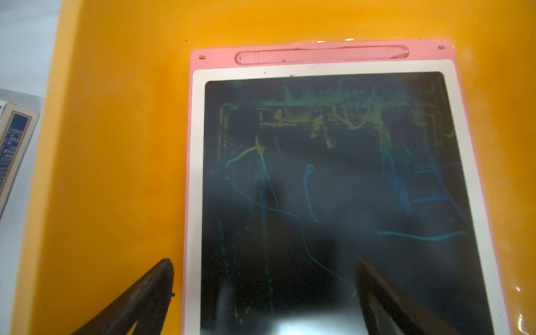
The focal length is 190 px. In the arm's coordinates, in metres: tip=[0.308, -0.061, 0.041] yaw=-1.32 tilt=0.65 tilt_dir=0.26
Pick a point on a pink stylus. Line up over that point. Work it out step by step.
Pink stylus: at (321, 54)
Spot straight below the gripper: (266, 256)
Offset right in the picture ≈ 0.041 m
Offset up in the picture ≈ 0.127 m
Picture right, in the arm's axes = (cos(yaw), sin(yaw)) = (cos(-1.32), sin(-1.32)) = (0.248, -0.969)
Picture up, in the arm's axes = (-sin(yaw), cos(yaw)) = (0.969, 0.248)
Move = offset right × picture right + offset up × picture up = 0.041 × (0.248, -0.969) + 0.127 × (0.969, 0.248) = (0.133, -0.008) m
Target = tip + move = (0.308, -0.061) + (0.133, -0.008) = (0.441, -0.069) m
Distance to move = √(0.133² + (-0.008)²) = 0.133 m
Lined up before moving (within 0.02 m)? 0.133 ≥ 0.02, so no
